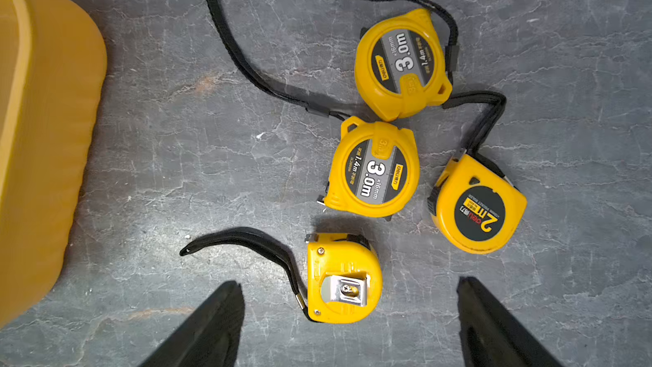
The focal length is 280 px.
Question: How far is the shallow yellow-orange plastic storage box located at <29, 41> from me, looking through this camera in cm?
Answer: 14.8 centimetres

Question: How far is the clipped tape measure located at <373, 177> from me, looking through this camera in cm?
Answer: 18.3 centimetres

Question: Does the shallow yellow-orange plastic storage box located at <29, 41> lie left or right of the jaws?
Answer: Left

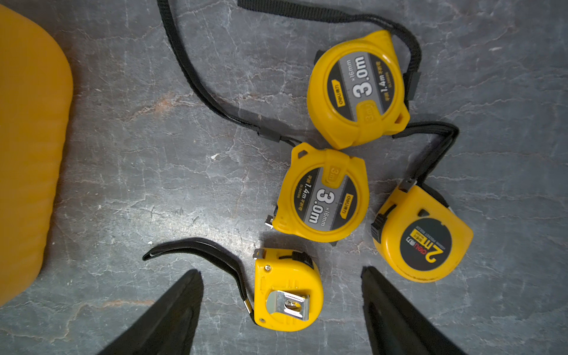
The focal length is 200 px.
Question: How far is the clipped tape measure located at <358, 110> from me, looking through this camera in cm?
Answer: 12.0 centimetres

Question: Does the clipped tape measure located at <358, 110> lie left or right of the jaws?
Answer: Right

